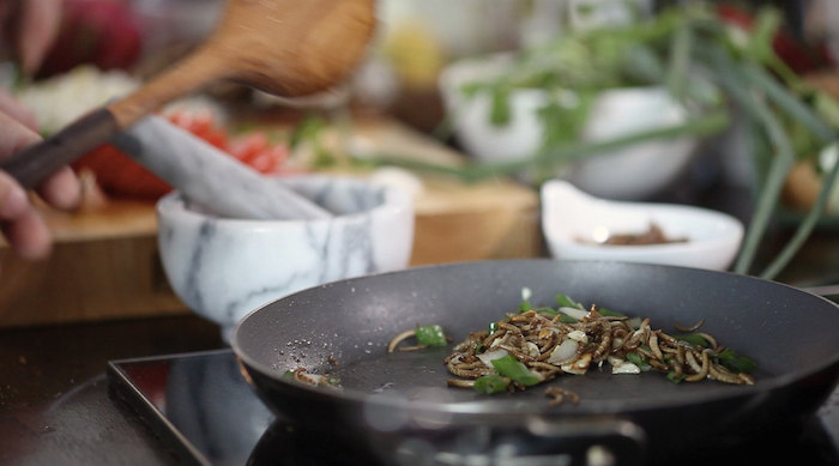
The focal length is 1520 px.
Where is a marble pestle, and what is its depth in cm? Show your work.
Position in the image: (210, 174)
Edges: (119, 133), (327, 217)
Size in pixels = √((327 − 119)² + (217 − 133)²) = 224 px
True size ≈ 11.0 cm
Depth = focal length × true size / size in pixels = 1520 × 11.0 / 224 = 74.6 cm
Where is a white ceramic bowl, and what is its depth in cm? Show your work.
Position in the image: (282, 246)
Edges: (164, 270), (411, 219)
Size in pixels = √((411 − 164)² + (270 − 219)²) = 252 px
True size ≈ 12.2 cm
Depth = focal length × true size / size in pixels = 1520 × 12.2 / 252 = 73.6 cm
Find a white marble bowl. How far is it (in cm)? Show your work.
Position in the image: (599, 126)
Edges: (444, 100), (688, 159)
Size in pixels = √((688 − 444)² + (159 − 100)²) = 251 px
True size ≈ 17.0 cm
Depth = focal length × true size / size in pixels = 1520 × 17.0 / 251 = 102.9 cm
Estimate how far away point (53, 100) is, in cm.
107.6
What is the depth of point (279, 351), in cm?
64.5
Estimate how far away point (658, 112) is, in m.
1.002
